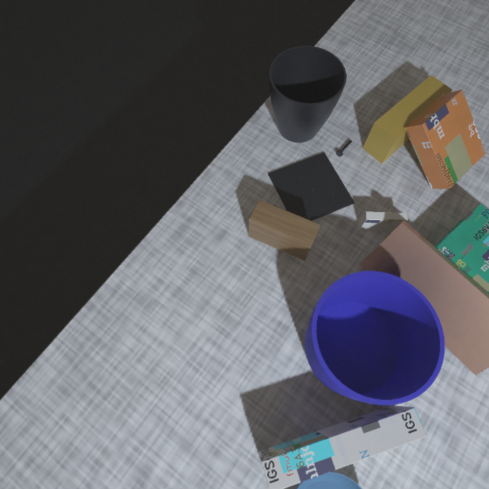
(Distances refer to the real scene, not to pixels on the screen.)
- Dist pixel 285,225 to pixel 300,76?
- Approximately 23.1 centimetres
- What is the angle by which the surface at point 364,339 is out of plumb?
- Approximately 90 degrees
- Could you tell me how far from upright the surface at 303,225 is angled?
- Approximately 90 degrees
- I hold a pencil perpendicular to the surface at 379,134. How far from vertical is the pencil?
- Approximately 90 degrees
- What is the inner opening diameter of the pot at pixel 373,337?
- Approximately 11.7 centimetres
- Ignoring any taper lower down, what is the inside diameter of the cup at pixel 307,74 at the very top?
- Approximately 9.2 centimetres
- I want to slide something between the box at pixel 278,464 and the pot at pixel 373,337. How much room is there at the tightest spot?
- Approximately 1.1 centimetres
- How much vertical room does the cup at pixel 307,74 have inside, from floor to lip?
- Approximately 9.1 centimetres
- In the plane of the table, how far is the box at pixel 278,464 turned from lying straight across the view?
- Approximately 17 degrees
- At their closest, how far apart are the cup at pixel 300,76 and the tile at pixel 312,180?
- Approximately 2.6 centimetres
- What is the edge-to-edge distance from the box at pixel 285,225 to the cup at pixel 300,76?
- Approximately 12.0 centimetres
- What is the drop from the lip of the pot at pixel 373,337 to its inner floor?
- Approximately 9.2 centimetres
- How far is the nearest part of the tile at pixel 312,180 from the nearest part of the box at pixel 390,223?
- Approximately 2.7 centimetres
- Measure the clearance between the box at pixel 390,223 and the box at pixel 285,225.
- Approximately 6.4 centimetres
